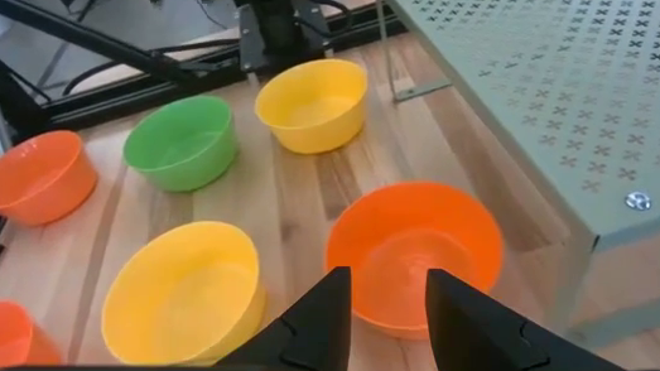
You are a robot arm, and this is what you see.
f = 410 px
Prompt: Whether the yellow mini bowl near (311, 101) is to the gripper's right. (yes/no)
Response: No.

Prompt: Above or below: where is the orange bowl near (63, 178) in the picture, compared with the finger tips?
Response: Above.

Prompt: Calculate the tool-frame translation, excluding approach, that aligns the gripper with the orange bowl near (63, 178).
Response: Left: 31.2 cm and down: 5.9 cm.

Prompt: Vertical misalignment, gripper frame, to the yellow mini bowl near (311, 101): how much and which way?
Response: Up: 1.1 cm.

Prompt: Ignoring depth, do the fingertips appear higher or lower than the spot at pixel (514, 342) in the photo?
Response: Higher.

